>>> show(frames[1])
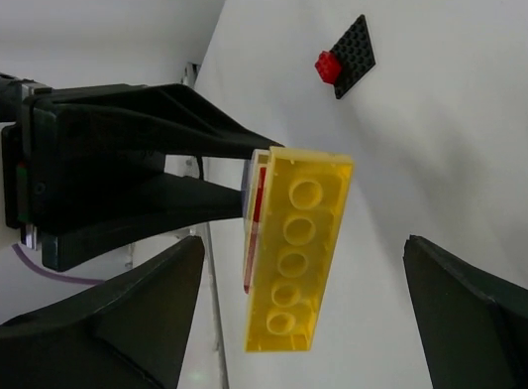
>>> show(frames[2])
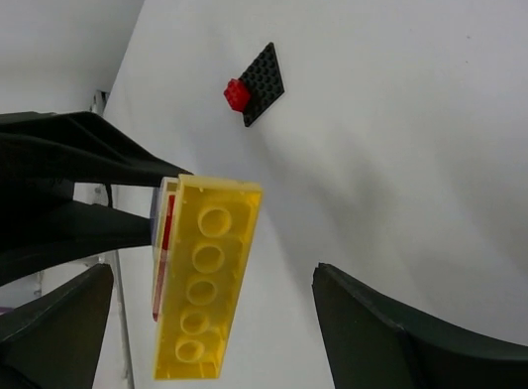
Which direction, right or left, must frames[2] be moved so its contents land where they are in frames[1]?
right
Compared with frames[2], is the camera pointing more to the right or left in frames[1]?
left
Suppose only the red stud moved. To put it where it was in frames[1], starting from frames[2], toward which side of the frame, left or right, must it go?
right
